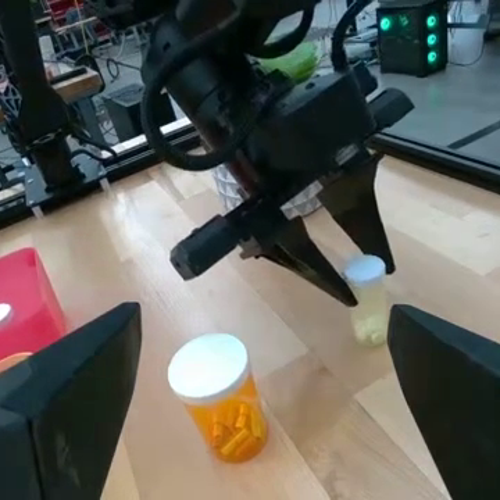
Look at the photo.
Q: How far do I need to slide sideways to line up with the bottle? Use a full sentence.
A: The off-center distance of the bottle from the gripper centerline is 0.082 m to the right.
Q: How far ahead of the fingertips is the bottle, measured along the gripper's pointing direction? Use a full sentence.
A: Ignoring sideways offset, the bottle is ahead of the fingertips along the gripper's pointing direction by 0.166 m.
